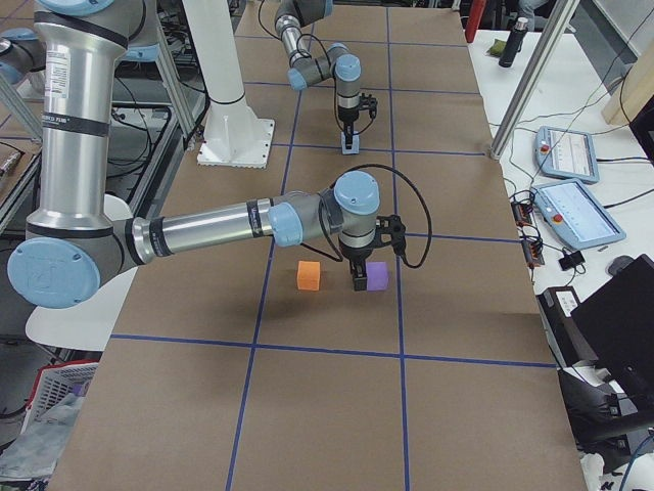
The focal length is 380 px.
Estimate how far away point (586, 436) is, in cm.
96.5
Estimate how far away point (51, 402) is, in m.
1.600
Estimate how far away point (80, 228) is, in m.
0.566
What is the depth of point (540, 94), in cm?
184.8
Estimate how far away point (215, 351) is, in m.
1.007
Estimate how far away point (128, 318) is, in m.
1.059
